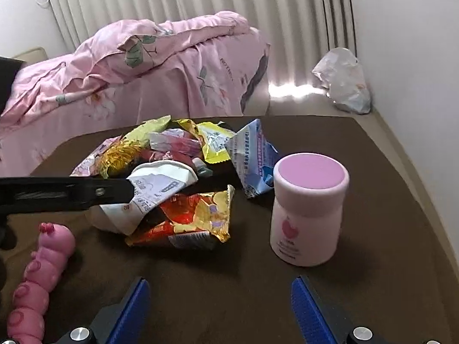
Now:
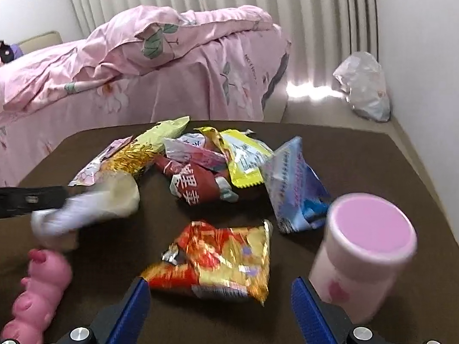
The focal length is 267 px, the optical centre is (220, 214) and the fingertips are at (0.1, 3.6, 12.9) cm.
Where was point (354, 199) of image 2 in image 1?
[296, 155]
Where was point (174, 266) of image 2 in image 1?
[155, 225]
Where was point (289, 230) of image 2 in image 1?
[254, 195]
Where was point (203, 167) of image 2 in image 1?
[182, 153]
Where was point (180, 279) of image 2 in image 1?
[159, 232]
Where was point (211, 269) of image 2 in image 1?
[185, 224]
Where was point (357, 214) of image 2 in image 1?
[299, 165]
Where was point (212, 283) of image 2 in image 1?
[183, 230]
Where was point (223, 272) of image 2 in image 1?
[194, 225]
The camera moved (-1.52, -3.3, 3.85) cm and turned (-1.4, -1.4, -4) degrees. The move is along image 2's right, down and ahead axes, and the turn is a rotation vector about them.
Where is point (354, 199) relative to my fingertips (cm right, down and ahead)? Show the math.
Match in image 1: (296, 155)
Lens distortion: too large to triangulate
Depth by eye ≈ 13.6 cm
Right of the camera ≈ 7.5 cm
Down from the camera ≈ -0.8 cm
Offset = (right, down, depth) − fingertips = (7.5, -0.8, 13.6) − (0.1, 3.6, 12.9) = (7.4, -4.4, 0.7) cm
If I closed now, would that point be between the fingertips? no
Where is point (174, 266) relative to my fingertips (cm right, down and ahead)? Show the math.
Match in image 1: (155, 225)
Lens distortion: small
With the camera's turn undone = (155, 225) rotated by (1.4, 1.4, 4) degrees = (162, 214)
Parallax in y = 214 − 266 = -52 px
Pixels from centre = 214 − 214 = 0 px
Depth = (focal length × move down − pixels from centre × move ahead) ÷ parallax = (267 × (-3.3) − 0 × 3.85) ÷ (-52) = (-881.1 − 0) ÷ (-52) = -881.1 ÷ (-52) = 16.9 cm
Right of the camera = (x − centre x) × depth ÷ focal length = (174 − 220) × 16.9 ÷ 267 = -2.9 cm
Down from the camera = (y − centre y) × depth ÷ focal length = (266 − 214) × 16.9 ÷ 267 = 3.3 cm
Offset = (right, down, depth) − fingertips = (-2.9, 3.3, 16.9) − (0.1, 3.6, 12.9) = (-3.0, -0.3, 4.0) cm
If I closed now, would that point be between the fingertips? no
